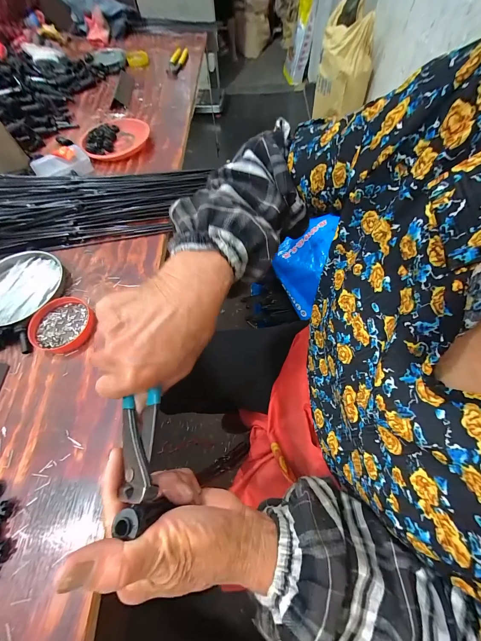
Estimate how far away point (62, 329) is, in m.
0.337
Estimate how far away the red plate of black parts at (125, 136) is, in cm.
56.4
